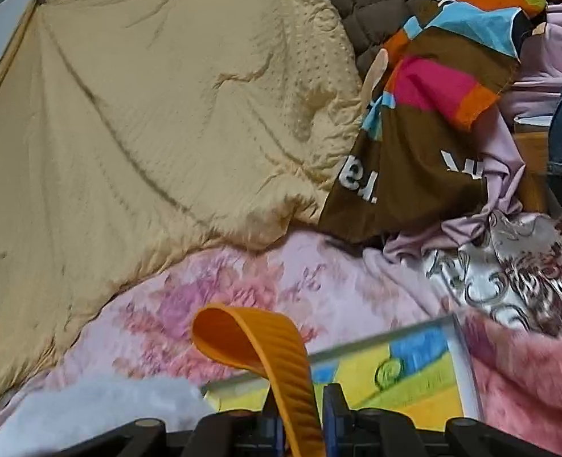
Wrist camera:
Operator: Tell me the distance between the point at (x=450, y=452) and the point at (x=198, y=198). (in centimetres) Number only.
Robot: 86.2
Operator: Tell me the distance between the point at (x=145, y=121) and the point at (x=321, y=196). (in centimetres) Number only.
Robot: 54.1
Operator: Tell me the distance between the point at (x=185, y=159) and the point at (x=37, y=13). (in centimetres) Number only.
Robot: 82.9
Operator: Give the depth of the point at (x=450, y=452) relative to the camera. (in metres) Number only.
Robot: 0.076
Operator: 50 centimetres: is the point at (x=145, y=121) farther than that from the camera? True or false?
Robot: True.
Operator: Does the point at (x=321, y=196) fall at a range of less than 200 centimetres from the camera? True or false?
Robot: True.
